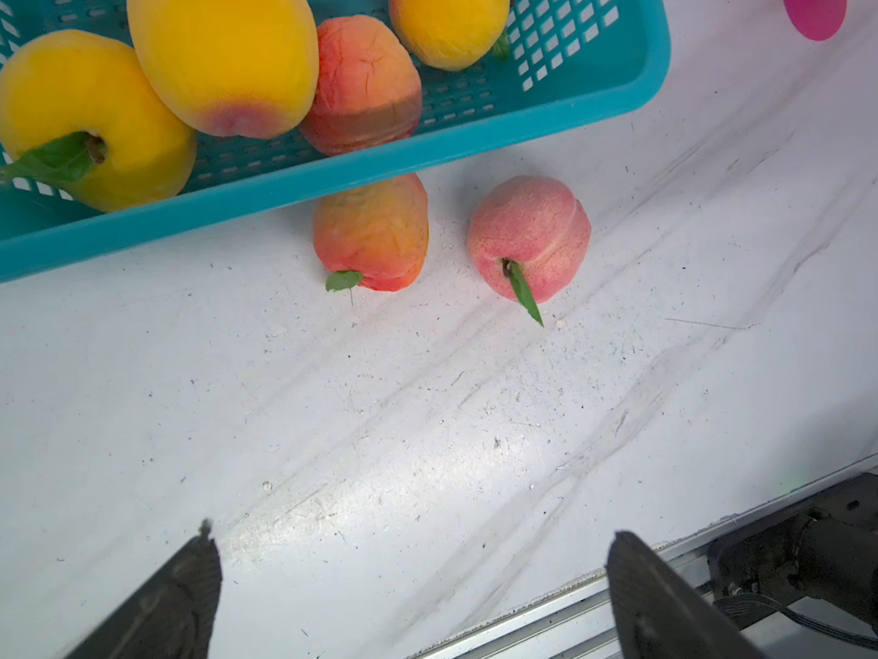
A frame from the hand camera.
Q: Is the orange-red peach seen at column 371, row 234 right of the gripper or left of it?
A: Left.
Q: Tell me whether the orange-red peach seen at column 371, row 234 is above or below the gripper axis in the wrist view, and how far. Measure in m.
A: 0.019 meters up.
Q: The orange-red peach seen at column 371, row 234: still ahead of the fingertips after they advance 0.2 meters in the direction they face? Yes or no?
A: No.
